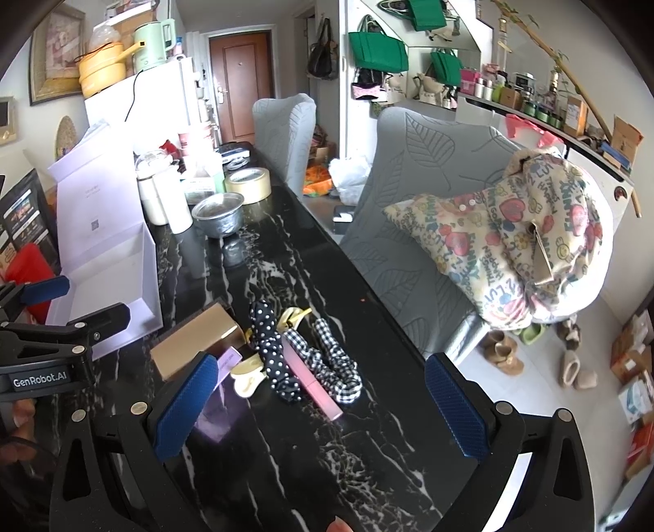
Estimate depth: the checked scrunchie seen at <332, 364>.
236 mm
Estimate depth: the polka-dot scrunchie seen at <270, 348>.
218 mm
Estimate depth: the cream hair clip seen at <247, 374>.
212 mm
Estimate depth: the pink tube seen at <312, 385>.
219 mm
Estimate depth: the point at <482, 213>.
279 mm
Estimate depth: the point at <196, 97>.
760 mm
